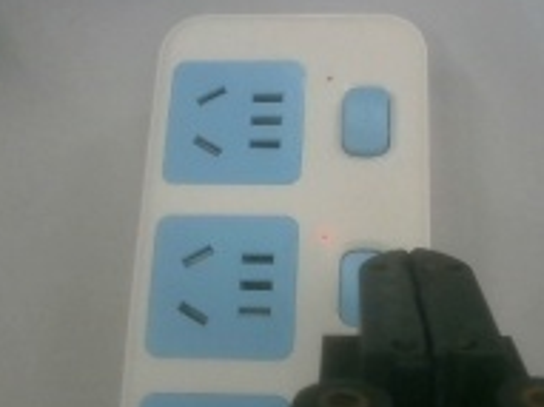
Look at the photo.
The spot at pixel (516,340) has a depth from the camera of 15.9 cm.
The spot at pixel (9,283) is farther from the camera than the spot at pixel (320,197) by 3.7 cm.
Looking at the spot at pixel (425,217) and the spot at pixel (58,18), what sits nearer the lens is the spot at pixel (425,217).
Along the camera's viewing axis, the spot at pixel (58,138) is 20.0 cm out.
